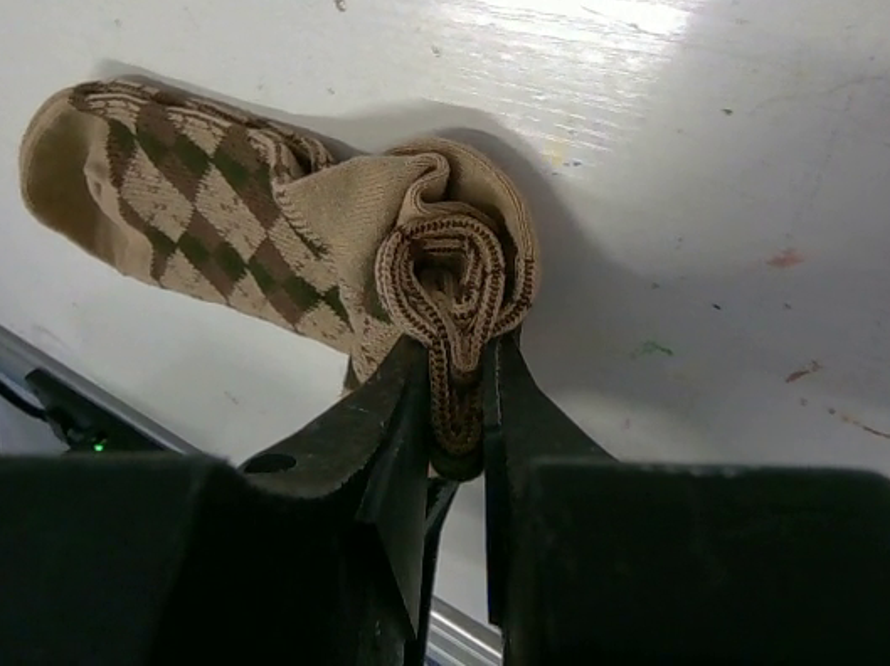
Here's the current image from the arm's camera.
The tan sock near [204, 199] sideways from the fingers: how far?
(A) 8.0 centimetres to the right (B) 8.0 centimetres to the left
B
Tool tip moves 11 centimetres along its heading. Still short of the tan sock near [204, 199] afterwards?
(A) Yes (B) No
B
